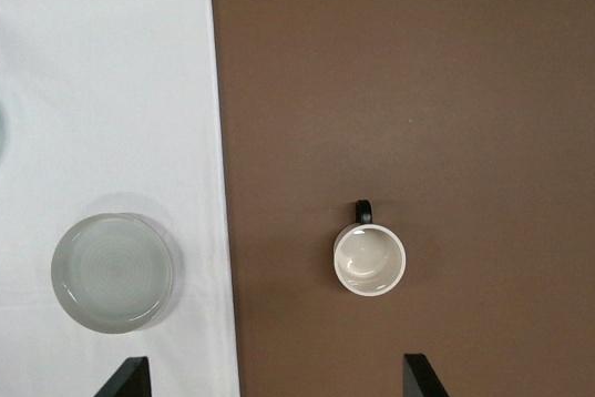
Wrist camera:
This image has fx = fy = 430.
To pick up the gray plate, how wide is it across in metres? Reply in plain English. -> It's about 0.184 metres across.
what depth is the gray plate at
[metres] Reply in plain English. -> I'd estimate 0.648 metres.
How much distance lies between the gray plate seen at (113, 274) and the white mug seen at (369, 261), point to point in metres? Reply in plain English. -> Approximately 0.389 metres.
